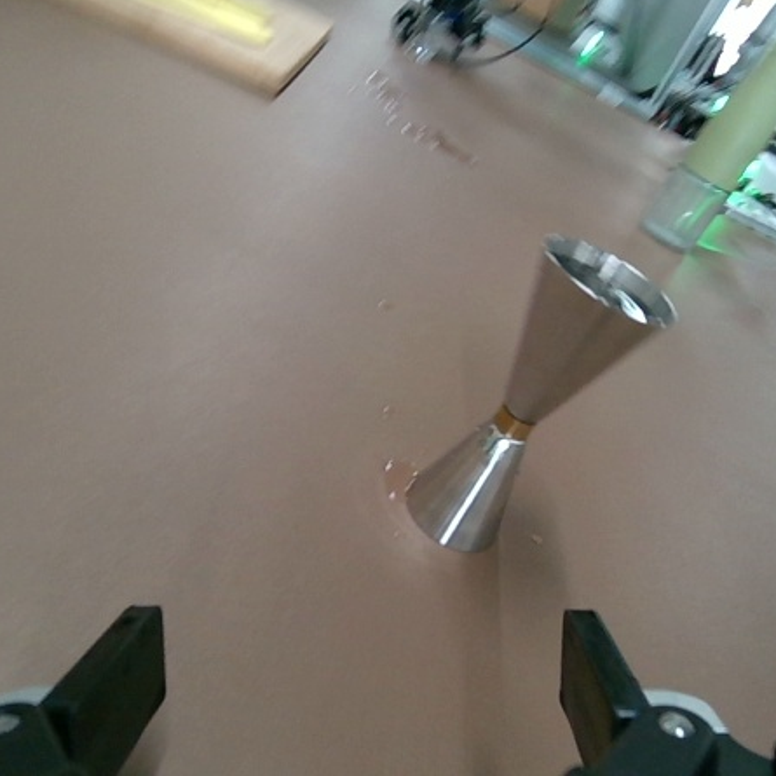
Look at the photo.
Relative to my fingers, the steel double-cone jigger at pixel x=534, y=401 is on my right.
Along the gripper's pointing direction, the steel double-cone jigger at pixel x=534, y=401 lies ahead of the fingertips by 7.7 cm.
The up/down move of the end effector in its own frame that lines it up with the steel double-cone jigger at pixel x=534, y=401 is 4.3 cm up.
